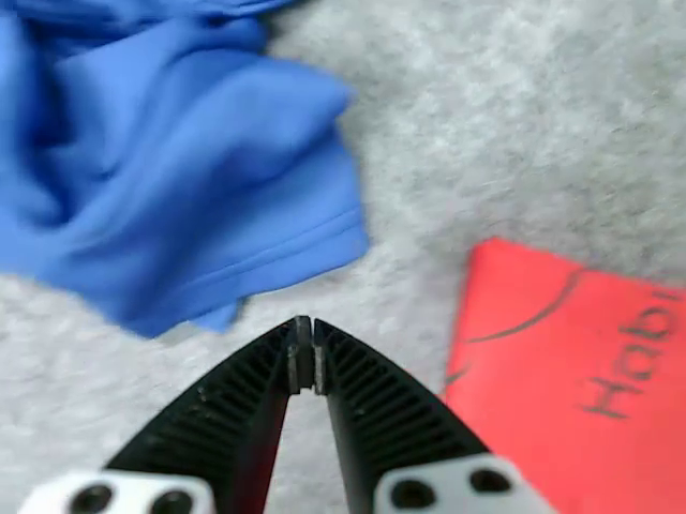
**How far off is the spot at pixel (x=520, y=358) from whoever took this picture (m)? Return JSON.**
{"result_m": 0.183}

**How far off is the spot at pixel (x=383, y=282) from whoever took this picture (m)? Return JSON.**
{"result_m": 0.186}

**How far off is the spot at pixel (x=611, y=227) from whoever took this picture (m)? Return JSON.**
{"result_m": 0.181}

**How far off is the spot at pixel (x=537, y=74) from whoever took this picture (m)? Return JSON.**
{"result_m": 0.168}

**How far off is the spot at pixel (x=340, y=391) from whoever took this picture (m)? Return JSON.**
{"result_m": 0.099}

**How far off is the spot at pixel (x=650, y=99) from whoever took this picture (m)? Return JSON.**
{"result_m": 0.170}

